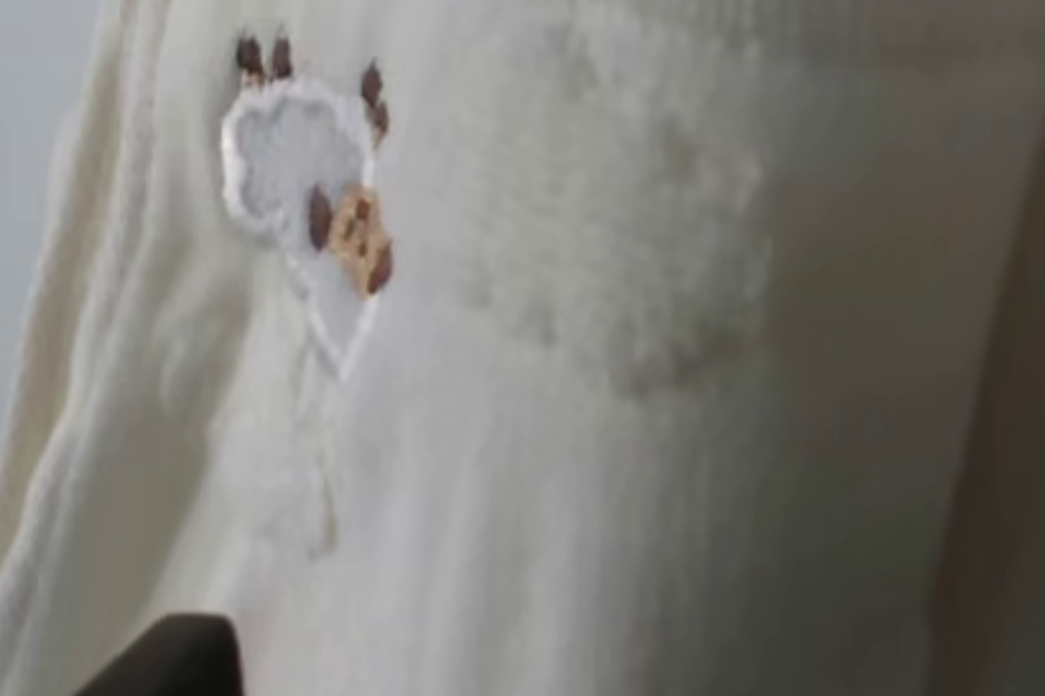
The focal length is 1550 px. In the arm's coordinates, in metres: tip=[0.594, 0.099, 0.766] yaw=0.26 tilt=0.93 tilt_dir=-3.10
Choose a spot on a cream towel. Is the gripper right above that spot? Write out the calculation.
Cream towel: at (635, 416)
Where the gripper would land: (646, 651)
Gap right in the image ~ 0.000 m
Gap up in the image ~ 0.020 m
Image right, in the arm's axes = (cos(yaw), sin(yaw)) = (cos(0.26), sin(0.26)) = (0.966, 0.257)
Image up, in the arm's axes = (-sin(yaw), cos(yaw)) = (-0.257, 0.966)
Move = gap right * image right + gap up * image up = 0.000 * (0.966, 0.257) + 0.020 * (-0.257, 0.966) = (-0.005, 0.019) m
New position = tip + move = (0.594, 0.099) + (-0.005, 0.019) = (0.589, 0.118) m
Distance to move = sqrt((-0.005)**2 + 0.019**2) = 0.01965 m
Lined up (within 0.02 m)? 0.01965 < 0.02, so yes
